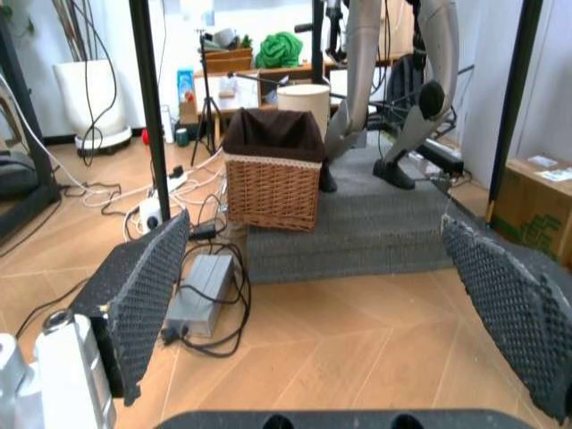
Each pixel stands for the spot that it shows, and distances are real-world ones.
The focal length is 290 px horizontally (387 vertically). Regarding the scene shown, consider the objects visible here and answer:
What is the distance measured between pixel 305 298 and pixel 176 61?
210.3 cm

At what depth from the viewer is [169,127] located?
7.636 ft

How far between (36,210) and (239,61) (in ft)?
4.677

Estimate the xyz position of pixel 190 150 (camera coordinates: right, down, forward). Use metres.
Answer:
(-0.695, -0.347, 2.156)

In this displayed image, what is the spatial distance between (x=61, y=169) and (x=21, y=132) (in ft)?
1.020

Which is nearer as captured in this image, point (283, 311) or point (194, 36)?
point (283, 311)

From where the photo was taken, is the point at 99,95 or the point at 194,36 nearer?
the point at 99,95

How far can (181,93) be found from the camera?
2.318 m

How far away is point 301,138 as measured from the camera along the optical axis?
1.272 meters

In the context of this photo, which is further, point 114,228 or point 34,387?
point 114,228

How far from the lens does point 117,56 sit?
2334mm

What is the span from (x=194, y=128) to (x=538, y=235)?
2146 millimetres

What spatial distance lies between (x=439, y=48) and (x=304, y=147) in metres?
0.540

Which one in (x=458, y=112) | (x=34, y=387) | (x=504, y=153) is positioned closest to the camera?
(x=34, y=387)

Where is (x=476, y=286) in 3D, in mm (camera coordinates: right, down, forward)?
(73, 21, 107)

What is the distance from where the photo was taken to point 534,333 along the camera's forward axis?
8.3 cm

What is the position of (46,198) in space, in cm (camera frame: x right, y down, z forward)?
(-125.3, -5.2, 150.8)

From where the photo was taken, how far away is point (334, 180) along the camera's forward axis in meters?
1.284

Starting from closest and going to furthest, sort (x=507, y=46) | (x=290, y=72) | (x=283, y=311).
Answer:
(x=283, y=311) → (x=507, y=46) → (x=290, y=72)

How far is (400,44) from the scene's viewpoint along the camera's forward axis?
226.5 centimetres

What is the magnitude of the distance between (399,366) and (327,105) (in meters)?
0.914

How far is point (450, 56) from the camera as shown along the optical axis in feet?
3.041

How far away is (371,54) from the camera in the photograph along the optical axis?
36.13 inches
